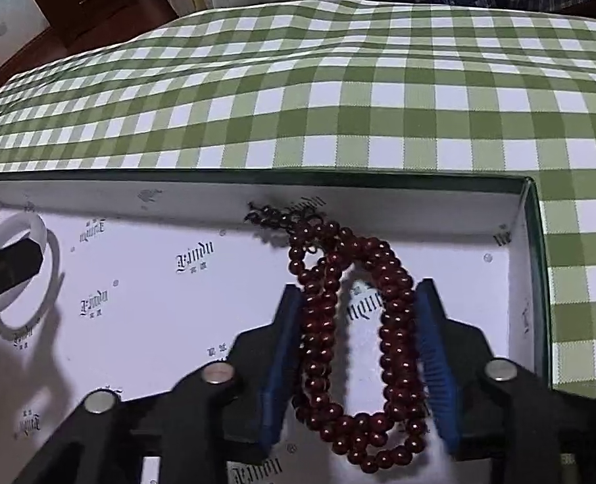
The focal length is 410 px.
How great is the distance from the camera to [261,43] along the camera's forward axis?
0.254m

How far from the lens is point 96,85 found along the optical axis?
0.888 feet

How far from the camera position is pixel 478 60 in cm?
17.9

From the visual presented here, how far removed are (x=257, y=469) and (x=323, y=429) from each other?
3.1 cm

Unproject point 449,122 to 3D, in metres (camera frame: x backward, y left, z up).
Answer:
(-0.158, -0.064, 0.050)

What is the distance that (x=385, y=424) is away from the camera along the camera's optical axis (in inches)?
4.36

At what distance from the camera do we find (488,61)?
178 mm

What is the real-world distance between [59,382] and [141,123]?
153 millimetres

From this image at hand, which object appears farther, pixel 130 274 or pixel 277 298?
pixel 130 274

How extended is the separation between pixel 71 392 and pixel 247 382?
0.413 feet

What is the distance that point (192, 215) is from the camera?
17.1cm

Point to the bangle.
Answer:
(41, 236)

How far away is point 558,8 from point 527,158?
0.484 meters

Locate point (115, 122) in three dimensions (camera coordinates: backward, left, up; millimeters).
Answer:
(-236, 121, 73)

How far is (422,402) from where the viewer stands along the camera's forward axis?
112 millimetres

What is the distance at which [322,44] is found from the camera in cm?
23.4

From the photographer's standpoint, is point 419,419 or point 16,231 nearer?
point 419,419

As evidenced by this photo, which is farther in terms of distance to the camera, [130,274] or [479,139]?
[130,274]
